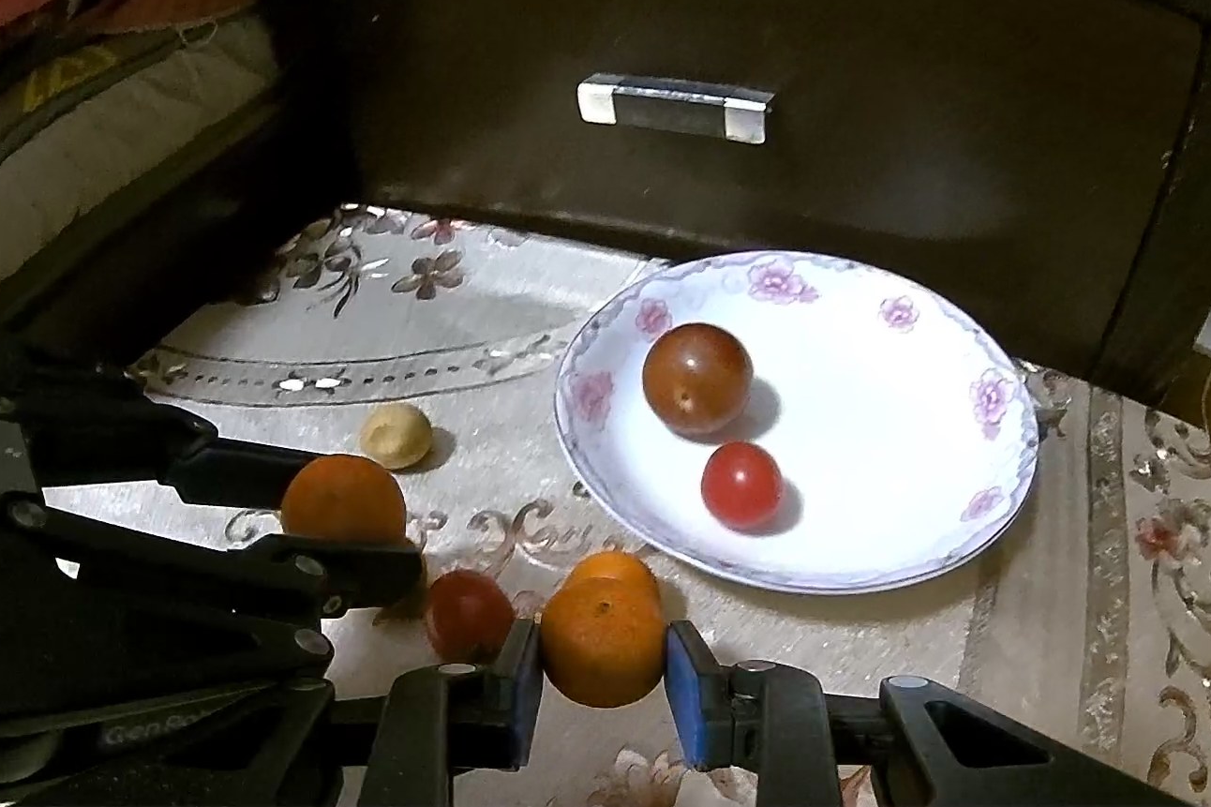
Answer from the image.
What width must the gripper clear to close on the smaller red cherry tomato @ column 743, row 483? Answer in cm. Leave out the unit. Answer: 2.7
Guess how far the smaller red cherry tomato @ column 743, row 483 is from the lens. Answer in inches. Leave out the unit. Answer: 8.7
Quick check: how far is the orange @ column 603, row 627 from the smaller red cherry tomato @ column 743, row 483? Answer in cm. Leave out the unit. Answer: 10.0
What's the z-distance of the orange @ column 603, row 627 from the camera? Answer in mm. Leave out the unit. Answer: 135
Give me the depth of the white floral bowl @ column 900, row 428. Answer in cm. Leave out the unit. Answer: 25.8
